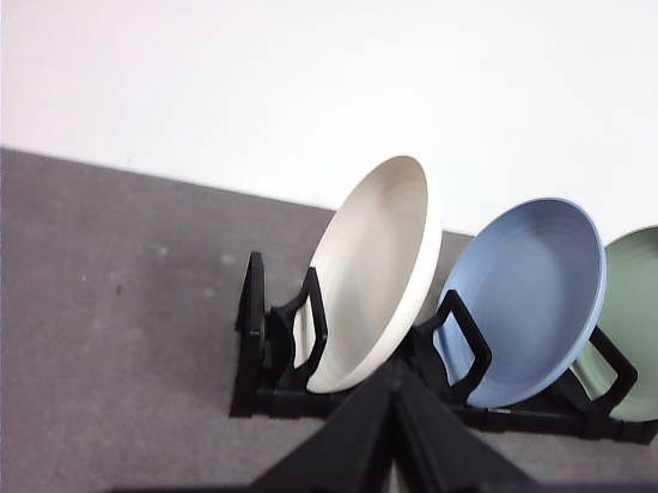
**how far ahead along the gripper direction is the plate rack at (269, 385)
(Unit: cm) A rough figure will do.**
Approximately 24 cm.

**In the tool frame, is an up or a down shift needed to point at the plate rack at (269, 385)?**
Down.

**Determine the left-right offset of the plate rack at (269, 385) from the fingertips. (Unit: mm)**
92 mm to the left.

